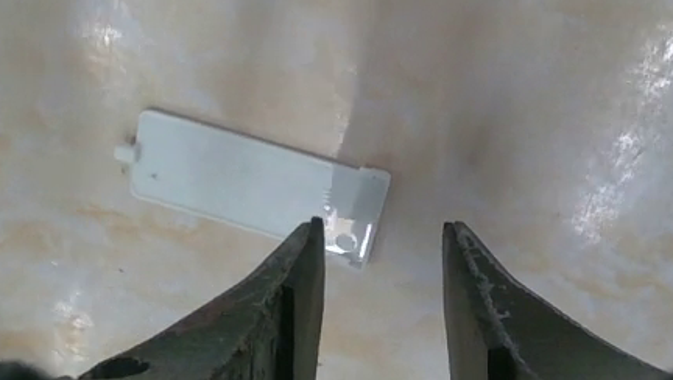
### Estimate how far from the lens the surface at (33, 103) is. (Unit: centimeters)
Roughly 17.0 cm.

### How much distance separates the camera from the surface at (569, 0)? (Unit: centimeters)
That's 13.5 cm.

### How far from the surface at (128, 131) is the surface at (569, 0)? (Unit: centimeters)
Around 10.7 cm.

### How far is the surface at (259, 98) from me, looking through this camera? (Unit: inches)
Estimated at 6.2 in.

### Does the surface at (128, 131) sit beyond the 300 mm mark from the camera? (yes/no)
No.

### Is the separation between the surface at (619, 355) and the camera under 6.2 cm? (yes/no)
No.

